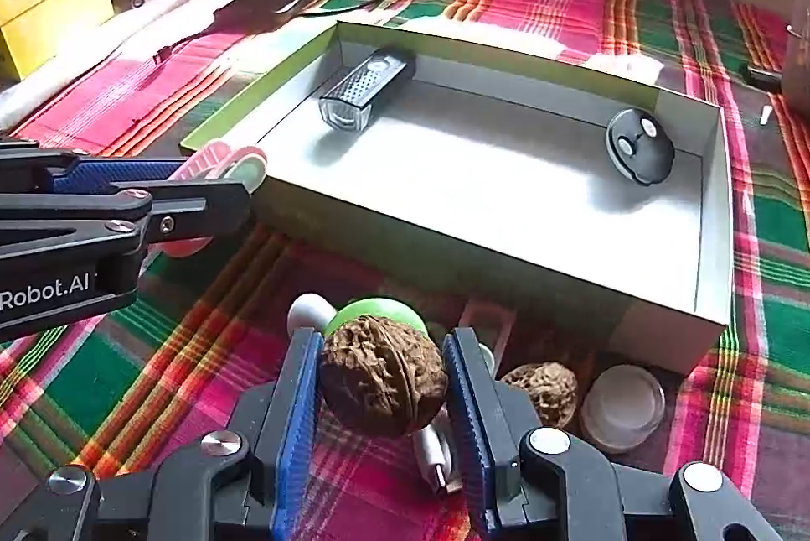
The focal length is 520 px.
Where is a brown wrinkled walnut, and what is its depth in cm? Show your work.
Pixel: (383, 377)
Opposite edges: (320, 358), (444, 397)
Size in pixels = √((444 - 320)² + (397 - 358)²) = 130 px
Real size ≈ 2.8 cm
Distance = focal length × real size / size in pixels = 520 × 2.8 / 130 = 11.2 cm
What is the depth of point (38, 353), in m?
0.194
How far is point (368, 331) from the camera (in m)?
0.112
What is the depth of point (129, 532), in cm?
6.3
